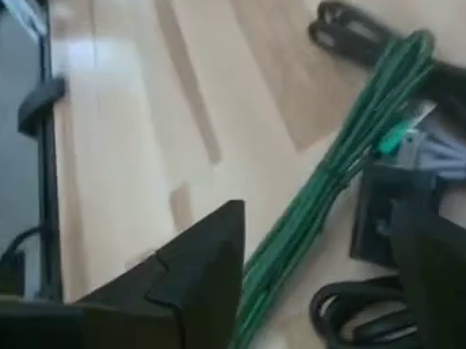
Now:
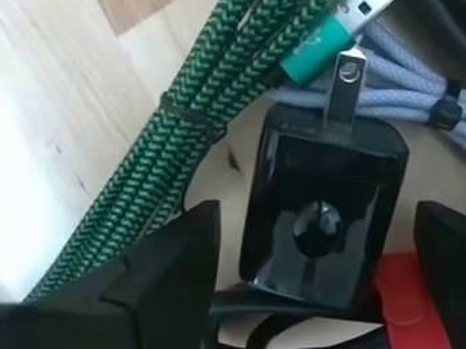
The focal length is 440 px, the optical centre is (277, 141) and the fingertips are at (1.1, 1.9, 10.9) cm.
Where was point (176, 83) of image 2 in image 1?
[323, 158]
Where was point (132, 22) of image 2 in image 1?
[306, 145]
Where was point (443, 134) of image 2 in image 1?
out of view
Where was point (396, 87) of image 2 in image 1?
[447, 159]
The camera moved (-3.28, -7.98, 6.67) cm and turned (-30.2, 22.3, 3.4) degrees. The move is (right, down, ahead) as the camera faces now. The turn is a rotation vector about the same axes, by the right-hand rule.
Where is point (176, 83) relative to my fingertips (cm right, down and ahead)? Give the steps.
In image 1: (323, 158)
Lens distortion: small
Without the rotation = (323, 158) rotated by (30.2, -22.3, -3.4) degrees = (131, -98)
Disparity in y = -98 - 83 = -181 px
Pixels from centre = -98 - 141 = -239 px
Depth = (focal length · move down - pixels from centre · move ahead) / disparity = (440 · (-7.98) - (-239) · 6.67) / (-181) = (-3511.2 - (-1594.13)) / (-181) = -1917.07 / (-181) = 10.6 cm
Right of the camera = (x - centre x) · depth / focal length = (176 - 277) · 10.6 / 440 = -2.4 cm
Down from the camera = (y - centre y) · depth / focal length = (83 - 141) · 10.6 / 440 = -1.4 cm
From the fingertips = (right, down, depth) - fingertips = (-2.4, -1.4, 10.6) - (1.1, 1.9, 10.9) = (-3.5, -3.3, -0.3) cm
If I closed now, would that point be between the fingertips? no
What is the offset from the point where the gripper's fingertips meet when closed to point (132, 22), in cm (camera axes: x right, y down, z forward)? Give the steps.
In image 1: (306, 145)
Lens distortion: small
Without the rotation = (306, 145) rotated by (30.2, -22.3, -3.4) degrees = (107, -117)
Disparity in y = -117 - 22 = -139 px
Pixels from centre = -117 - 141 = -258 px
Depth = (focal length · move down - pixels from centre · move ahead) / disparity = (440 · (-7.98) - (-258) · 6.67) / (-139) = (-3511.2 - (-1720.86)) / (-139) = -1790.34 / (-139) = 12.9 cm
Right of the camera = (x - centre x) · depth / focal length = (132 - 277) · 12.9 / 440 = -4.3 cm
Down from the camera = (y - centre y) · depth / focal length = (22 - 141) · 12.9 / 440 = -3.5 cm
From the fingertips = (right, down, depth) - fingertips = (-4.3, -3.5, 12.9) - (1.1, 1.9, 10.9) = (-5.4, -5.4, 2.0) cm
If I closed now, would that point be between the fingertips? no
